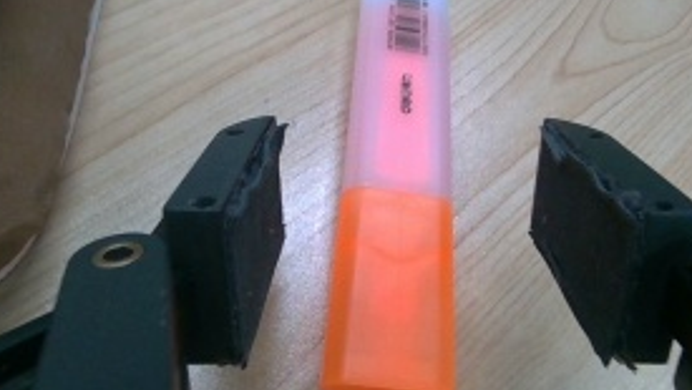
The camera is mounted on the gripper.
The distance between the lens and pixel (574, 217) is 0.089 m.
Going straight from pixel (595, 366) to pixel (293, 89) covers 0.099 m.
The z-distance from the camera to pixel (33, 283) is 0.113 m.
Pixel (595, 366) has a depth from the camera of 0.118 m.
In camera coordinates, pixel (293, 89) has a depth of 0.146 m.
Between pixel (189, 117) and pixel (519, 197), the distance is 0.086 m.
